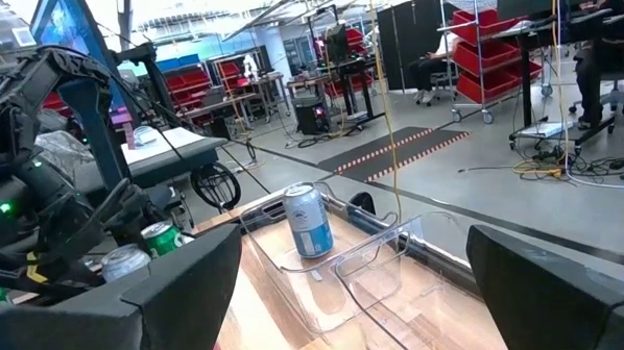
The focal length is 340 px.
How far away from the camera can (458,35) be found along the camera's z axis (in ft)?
12.31

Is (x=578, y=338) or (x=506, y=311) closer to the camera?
(x=578, y=338)

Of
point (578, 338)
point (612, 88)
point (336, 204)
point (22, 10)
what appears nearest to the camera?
point (578, 338)

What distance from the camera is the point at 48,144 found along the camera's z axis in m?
2.24

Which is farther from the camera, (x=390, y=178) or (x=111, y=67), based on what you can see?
(x=390, y=178)

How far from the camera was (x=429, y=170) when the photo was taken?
121.52 inches

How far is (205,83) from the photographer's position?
515.1 centimetres

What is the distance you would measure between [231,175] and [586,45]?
293.3 centimetres

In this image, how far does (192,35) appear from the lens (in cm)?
510.8

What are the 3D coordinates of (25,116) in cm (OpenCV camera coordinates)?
(-34.2, -7.0, 41.2)

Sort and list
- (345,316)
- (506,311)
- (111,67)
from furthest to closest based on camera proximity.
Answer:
(111,67) → (345,316) → (506,311)

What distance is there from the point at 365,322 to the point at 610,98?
354.3 cm

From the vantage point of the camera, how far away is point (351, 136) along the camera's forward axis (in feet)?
15.53

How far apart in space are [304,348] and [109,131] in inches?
20.07

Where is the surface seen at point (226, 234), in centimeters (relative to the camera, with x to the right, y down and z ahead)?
(-2.4, 1.7, 9.6)

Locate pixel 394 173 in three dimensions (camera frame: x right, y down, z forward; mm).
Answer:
(728, -12, 2956)

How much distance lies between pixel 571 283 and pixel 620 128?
12.478ft

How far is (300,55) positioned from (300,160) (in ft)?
6.87

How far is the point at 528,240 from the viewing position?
5.972 ft

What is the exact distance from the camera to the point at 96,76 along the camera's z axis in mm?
598

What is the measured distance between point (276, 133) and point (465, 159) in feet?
11.62

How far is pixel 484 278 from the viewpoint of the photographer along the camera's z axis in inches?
3.70

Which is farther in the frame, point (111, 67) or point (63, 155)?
point (63, 155)
